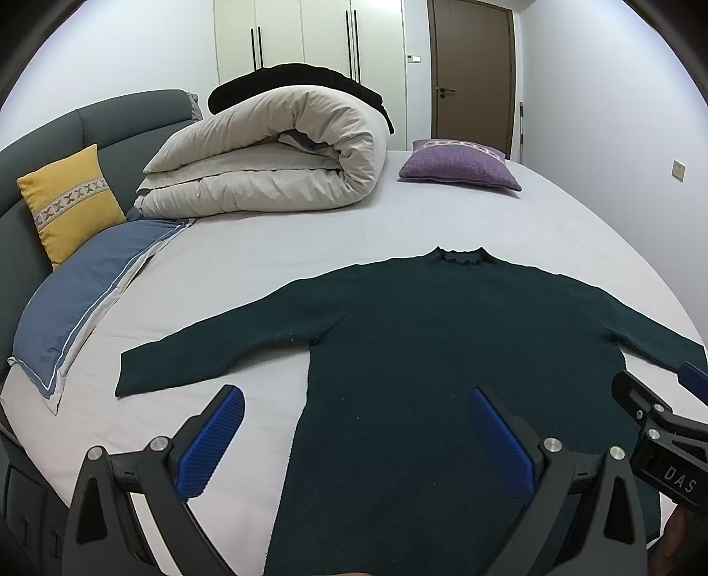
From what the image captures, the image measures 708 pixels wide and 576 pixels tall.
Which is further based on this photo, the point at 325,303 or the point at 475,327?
the point at 325,303

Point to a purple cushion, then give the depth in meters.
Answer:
[459,166], 0.736 meters

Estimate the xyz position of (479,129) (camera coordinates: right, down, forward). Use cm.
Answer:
(115.9, -158.2, 192.8)

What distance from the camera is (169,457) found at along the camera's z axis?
0.059 meters

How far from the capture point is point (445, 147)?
2.554 ft

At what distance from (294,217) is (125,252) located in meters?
0.523

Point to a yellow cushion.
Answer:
[71, 200]

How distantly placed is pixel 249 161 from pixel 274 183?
0.125 metres

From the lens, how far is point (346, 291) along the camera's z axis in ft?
1.380

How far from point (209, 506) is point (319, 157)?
0.769m

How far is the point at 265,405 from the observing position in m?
0.287

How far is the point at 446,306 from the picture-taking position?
0.376 meters

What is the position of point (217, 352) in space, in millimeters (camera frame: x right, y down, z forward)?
(-192, 74, 338)

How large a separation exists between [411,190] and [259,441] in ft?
2.483

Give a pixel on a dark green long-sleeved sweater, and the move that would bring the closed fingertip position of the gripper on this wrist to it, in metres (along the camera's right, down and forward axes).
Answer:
(420,337), offset (0.086, 0.013, 0.209)

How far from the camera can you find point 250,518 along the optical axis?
0.605 ft

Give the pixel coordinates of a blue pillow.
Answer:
[84,293]

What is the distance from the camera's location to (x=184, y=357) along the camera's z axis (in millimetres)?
336

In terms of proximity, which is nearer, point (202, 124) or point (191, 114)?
point (202, 124)

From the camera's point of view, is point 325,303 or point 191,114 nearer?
point 325,303

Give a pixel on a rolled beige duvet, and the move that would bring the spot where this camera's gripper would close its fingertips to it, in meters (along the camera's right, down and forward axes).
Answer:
(265, 160), offset (-0.250, -0.430, 0.528)

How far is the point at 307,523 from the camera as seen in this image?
0.182 m
